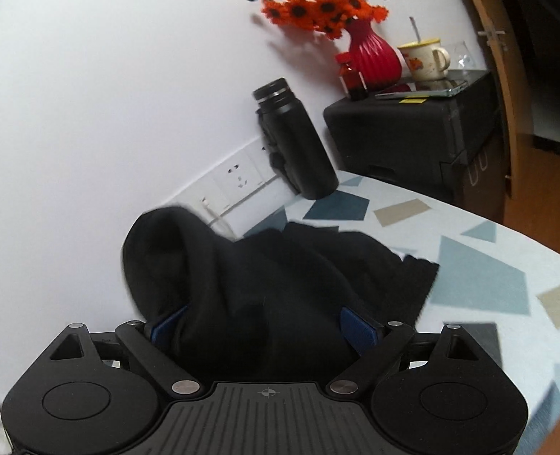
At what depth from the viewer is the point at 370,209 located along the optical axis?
470 millimetres

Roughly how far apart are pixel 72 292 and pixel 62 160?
0.968 ft

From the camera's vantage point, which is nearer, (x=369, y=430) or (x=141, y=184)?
(x=369, y=430)

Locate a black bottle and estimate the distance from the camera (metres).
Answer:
(296, 137), 0.494 metres

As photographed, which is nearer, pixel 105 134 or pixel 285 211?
pixel 105 134

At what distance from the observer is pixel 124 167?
459 millimetres

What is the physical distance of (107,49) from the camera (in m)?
0.360

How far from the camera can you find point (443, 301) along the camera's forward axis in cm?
26.4

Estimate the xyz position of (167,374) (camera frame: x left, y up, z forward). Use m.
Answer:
(0.029, -0.037, 0.057)

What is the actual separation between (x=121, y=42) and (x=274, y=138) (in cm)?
38.0

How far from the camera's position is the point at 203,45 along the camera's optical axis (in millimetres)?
446

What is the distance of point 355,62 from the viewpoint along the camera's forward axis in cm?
47.8

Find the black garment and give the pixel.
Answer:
(263, 281)

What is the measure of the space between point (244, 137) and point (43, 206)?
456mm

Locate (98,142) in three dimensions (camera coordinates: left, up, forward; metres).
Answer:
(0.348, 0.170, 0.418)

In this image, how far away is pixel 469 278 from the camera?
0.270m

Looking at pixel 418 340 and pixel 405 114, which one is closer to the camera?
pixel 418 340

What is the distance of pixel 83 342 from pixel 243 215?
20.66 inches

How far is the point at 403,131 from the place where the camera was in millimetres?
399
